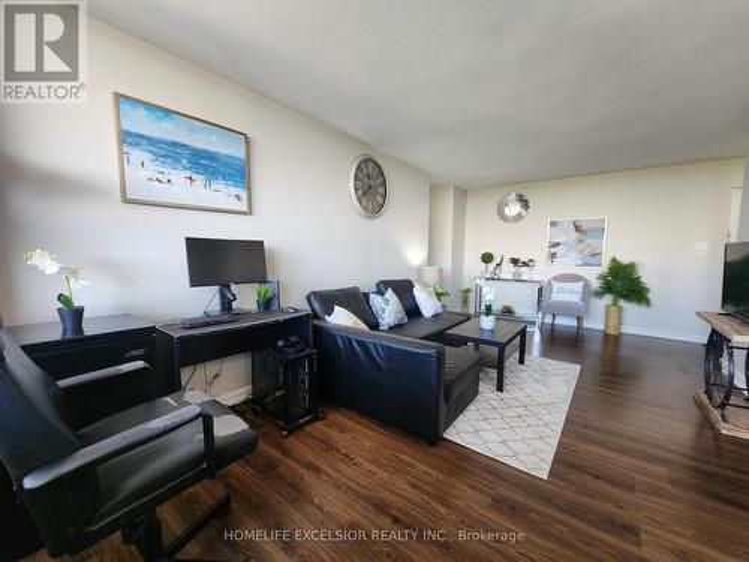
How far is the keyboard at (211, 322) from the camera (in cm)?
196.1
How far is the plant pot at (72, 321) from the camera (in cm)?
149.2
